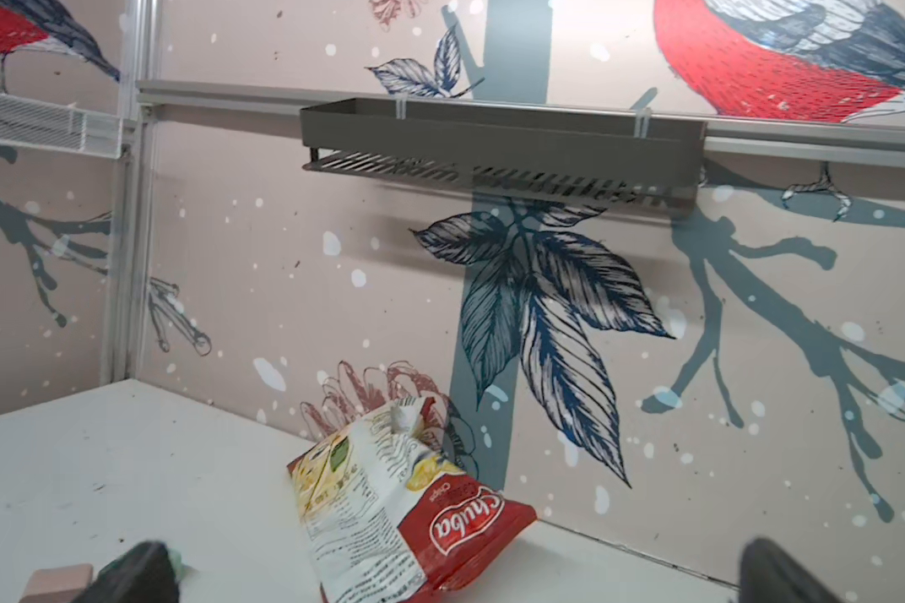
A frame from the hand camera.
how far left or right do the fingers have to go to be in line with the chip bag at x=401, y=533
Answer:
Should be 4.2 cm to the left.
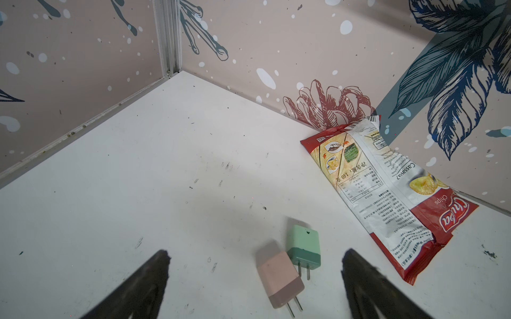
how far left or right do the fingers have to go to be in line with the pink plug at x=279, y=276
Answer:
Should be 3.2 cm to the right.
